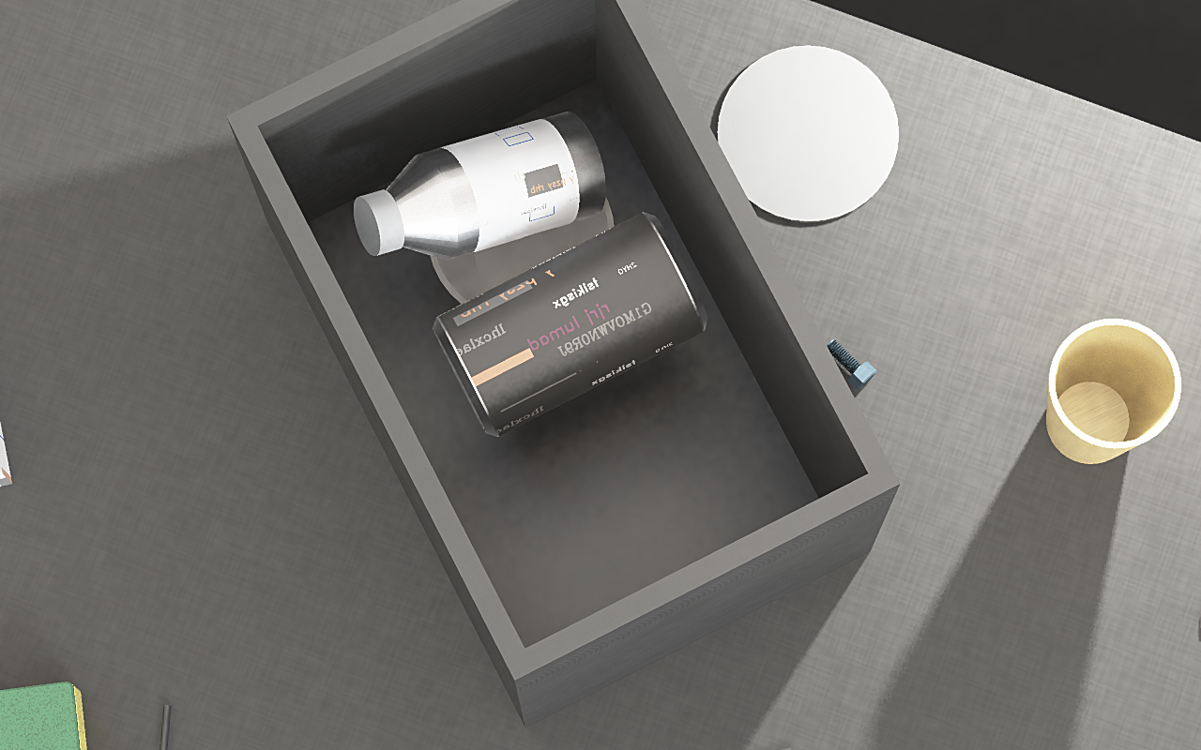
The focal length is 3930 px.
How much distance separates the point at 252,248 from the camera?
2.064 m

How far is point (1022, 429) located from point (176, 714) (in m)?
0.461

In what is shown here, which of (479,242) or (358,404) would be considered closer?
(479,242)

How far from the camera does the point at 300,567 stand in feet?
6.668

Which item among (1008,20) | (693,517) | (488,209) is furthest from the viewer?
(1008,20)

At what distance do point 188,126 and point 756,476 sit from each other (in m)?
0.353

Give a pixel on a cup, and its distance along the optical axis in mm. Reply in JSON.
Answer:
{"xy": [1110, 390], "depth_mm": 2044}

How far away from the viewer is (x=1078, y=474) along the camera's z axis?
204.0 cm

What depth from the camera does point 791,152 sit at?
206.9 cm

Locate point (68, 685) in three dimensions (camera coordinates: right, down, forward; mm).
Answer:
(-269, 157, 1988)

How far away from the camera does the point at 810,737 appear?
2.015 m

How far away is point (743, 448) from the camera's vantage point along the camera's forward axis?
6.694 ft

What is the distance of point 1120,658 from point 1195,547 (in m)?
0.070

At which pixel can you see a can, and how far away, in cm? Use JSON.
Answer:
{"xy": [570, 323], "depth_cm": 189.6}

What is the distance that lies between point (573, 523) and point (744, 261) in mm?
224

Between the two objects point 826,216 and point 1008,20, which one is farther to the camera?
point 1008,20

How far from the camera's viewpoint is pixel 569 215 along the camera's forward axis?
6.360 ft

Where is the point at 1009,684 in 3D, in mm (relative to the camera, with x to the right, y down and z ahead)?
(210, 159, 2020)

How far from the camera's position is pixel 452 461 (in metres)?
2.040
